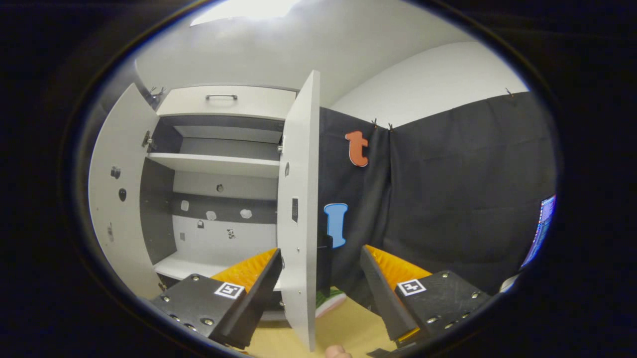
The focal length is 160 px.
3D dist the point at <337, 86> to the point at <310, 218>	207.3 cm
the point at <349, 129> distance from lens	105.0 cm
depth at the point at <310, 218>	20.9 cm
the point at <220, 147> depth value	60.2 cm
